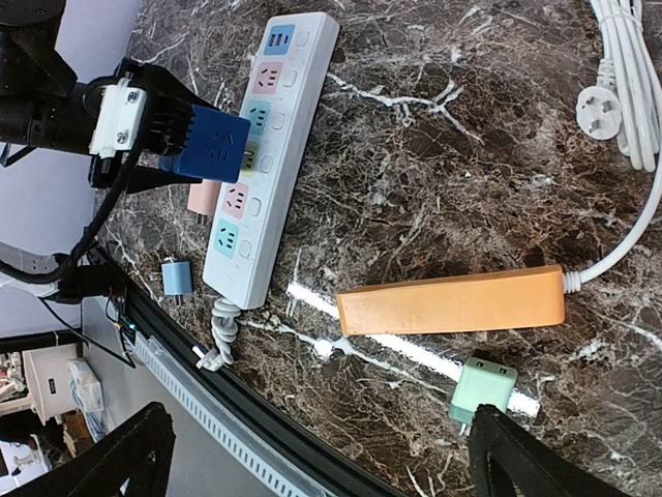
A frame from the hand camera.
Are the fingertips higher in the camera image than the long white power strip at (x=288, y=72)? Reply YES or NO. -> NO.
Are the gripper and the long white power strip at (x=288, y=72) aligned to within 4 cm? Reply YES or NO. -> NO
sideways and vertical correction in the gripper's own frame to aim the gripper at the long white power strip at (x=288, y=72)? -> Left 3.2 cm, up 10.5 cm.
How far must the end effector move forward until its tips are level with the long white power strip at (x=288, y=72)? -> Approx. 28.2 cm.
